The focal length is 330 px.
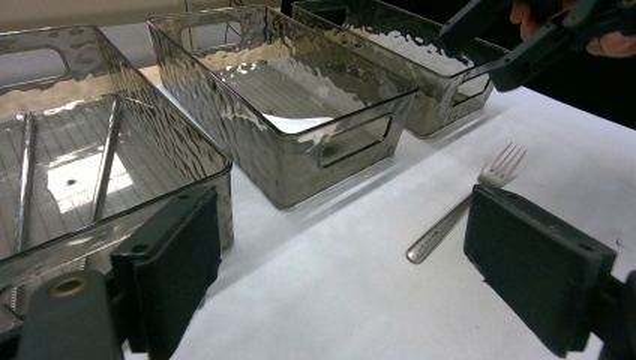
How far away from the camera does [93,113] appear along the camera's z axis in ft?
1.094

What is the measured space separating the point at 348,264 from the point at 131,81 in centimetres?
24.9

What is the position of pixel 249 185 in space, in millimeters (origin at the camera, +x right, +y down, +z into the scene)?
(-59, 5, 286)

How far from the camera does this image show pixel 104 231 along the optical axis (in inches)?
6.00

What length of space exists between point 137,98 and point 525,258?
32.3cm

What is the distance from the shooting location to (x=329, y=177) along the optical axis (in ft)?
0.924

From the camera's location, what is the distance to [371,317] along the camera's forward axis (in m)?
0.210

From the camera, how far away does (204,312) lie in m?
0.200

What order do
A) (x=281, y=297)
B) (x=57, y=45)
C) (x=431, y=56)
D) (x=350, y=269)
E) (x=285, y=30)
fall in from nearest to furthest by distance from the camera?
(x=281, y=297)
(x=350, y=269)
(x=57, y=45)
(x=285, y=30)
(x=431, y=56)

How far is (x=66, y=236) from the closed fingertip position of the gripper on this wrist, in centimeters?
12.6

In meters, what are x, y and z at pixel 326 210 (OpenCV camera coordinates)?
(0.008, 0.026, 0.274)

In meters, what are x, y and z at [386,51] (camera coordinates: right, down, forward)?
(0.078, -0.142, 0.360)

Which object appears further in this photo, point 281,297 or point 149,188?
point 149,188

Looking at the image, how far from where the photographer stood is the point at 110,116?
332mm

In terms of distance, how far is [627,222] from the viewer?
30.8cm

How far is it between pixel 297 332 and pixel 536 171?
31.2 centimetres

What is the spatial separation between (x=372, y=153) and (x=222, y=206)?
0.522ft

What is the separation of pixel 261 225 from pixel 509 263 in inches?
7.89

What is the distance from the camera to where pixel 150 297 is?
0.216 feet

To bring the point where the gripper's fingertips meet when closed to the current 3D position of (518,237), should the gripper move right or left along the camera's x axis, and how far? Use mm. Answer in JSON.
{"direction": "right", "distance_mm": 34}

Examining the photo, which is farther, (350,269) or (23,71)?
(23,71)

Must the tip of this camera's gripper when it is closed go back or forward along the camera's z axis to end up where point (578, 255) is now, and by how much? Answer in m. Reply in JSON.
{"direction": "back", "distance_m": 0.054}

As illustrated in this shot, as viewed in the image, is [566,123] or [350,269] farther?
[566,123]

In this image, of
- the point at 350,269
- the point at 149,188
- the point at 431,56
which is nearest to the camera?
the point at 350,269

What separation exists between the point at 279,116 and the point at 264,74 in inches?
4.27

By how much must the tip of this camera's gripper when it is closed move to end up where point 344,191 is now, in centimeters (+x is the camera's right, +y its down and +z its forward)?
(1.4, 0.4, 18.1)

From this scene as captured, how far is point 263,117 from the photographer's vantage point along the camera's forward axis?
0.229m
